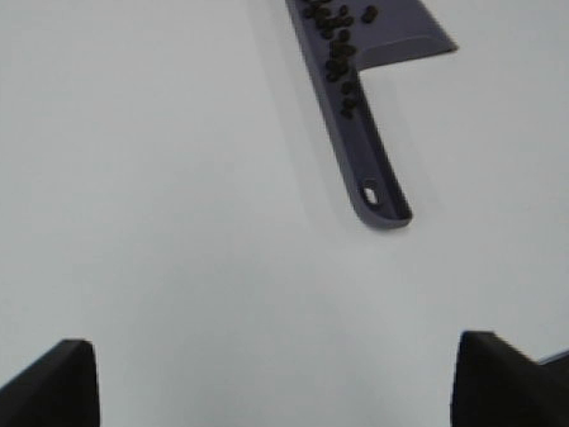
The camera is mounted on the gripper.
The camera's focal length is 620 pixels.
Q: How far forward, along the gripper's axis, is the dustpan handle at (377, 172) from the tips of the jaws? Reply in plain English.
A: About 11.0 in, forward only.
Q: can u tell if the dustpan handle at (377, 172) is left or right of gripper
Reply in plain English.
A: Going by the photo, right.
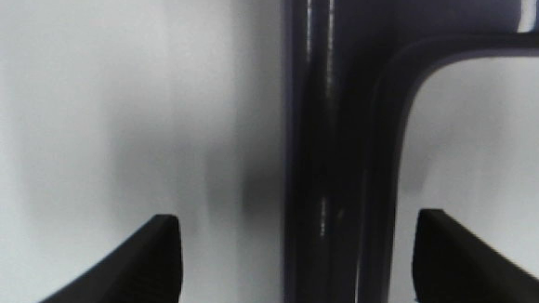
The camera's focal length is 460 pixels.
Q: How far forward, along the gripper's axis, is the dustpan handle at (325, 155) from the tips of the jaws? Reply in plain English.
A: About 0.8 in, forward only.
